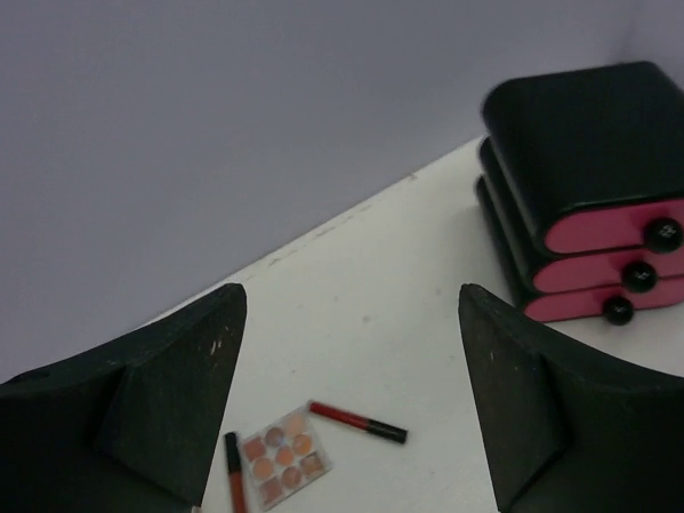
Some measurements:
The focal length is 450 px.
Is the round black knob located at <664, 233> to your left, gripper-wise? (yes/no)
No
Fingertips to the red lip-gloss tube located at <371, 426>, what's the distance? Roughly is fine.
About 31 centimeters from the red lip-gloss tube located at <371, 426>.
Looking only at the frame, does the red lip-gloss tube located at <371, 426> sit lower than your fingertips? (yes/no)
Yes.
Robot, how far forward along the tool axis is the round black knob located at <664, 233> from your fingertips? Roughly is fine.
About 15 centimeters, forward only.
